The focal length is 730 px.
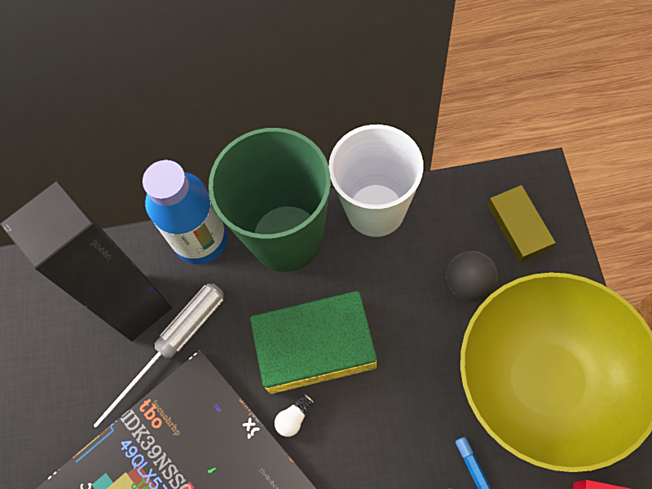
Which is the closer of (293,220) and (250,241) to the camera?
(250,241)

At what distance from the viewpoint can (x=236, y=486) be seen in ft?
1.751

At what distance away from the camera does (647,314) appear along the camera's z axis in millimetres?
1253

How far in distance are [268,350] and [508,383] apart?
185mm

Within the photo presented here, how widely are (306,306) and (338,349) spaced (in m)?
0.042

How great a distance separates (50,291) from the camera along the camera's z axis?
0.614 meters

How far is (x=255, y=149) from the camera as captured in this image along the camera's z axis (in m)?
0.546

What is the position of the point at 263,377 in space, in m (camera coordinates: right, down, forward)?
(-0.047, 0.100, 0.544)

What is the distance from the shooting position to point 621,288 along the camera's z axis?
1353mm

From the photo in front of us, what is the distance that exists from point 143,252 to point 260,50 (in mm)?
477

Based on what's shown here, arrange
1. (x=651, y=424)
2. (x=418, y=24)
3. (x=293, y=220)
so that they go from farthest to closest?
(x=418, y=24)
(x=293, y=220)
(x=651, y=424)

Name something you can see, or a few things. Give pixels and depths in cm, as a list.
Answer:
- cup [376,177]: 61.5 cm
- bulb [292,417]: 54.5 cm
- screwdriver [178,332]: 57.5 cm
- bowl [560,372]: 55.8 cm

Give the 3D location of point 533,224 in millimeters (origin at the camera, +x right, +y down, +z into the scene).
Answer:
(168, -16, 591)

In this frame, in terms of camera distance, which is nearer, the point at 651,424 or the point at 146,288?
the point at 651,424

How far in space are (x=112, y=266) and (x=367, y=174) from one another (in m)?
0.229

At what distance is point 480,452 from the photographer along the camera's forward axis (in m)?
0.544

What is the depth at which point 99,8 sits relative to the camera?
881 millimetres

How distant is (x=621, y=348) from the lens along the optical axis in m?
0.545
